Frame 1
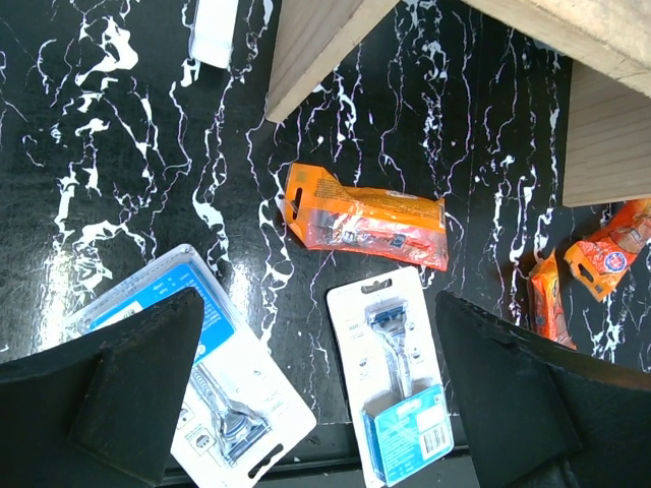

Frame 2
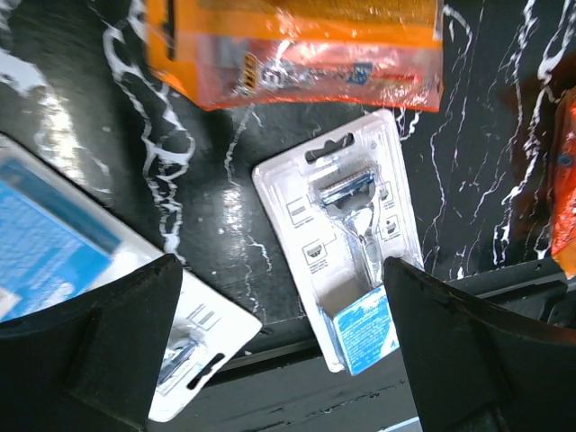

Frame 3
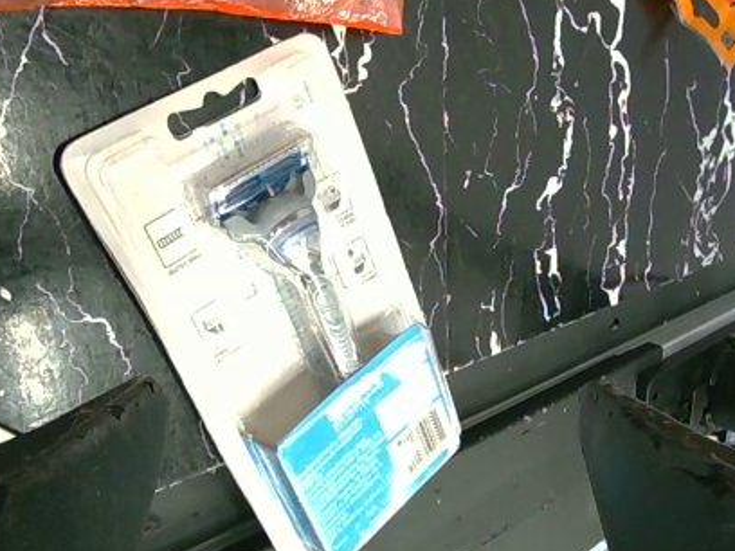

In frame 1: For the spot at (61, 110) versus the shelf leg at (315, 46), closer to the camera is the shelf leg at (315, 46).
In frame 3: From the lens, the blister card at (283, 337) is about 26.5 centimetres away.
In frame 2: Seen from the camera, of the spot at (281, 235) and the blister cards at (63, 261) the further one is the spot at (281, 235).
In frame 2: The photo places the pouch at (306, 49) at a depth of 17.3 centimetres.
